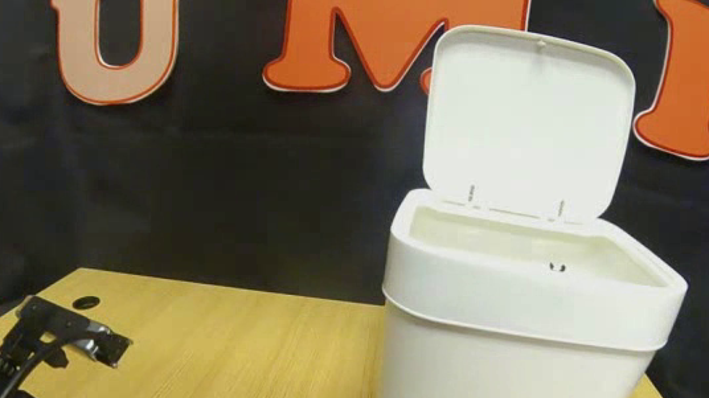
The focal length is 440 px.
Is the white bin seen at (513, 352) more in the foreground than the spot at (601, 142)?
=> Yes
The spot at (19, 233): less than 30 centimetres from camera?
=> No
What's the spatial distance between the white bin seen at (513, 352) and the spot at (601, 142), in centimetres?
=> 23.3
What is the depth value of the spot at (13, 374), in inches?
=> 5.2
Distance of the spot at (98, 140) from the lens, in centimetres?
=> 62.3
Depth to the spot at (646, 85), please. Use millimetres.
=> 445
